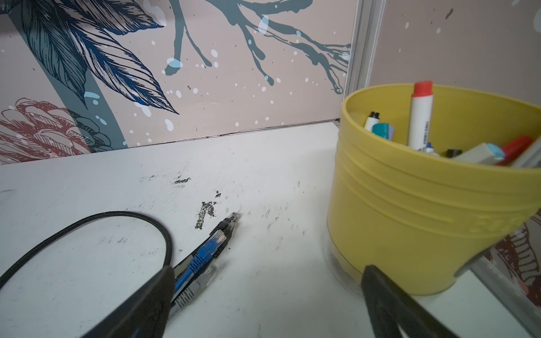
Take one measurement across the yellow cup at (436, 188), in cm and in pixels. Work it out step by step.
Real span ≈ 15.4 cm
Edge pixels: (423, 295), (450, 87)
Span in pixels = sqrt((450 - 423)^2 + (295 - 87)^2) = 210 px
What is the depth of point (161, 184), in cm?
32.7
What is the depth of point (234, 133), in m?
0.499
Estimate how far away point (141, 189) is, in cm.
32.0
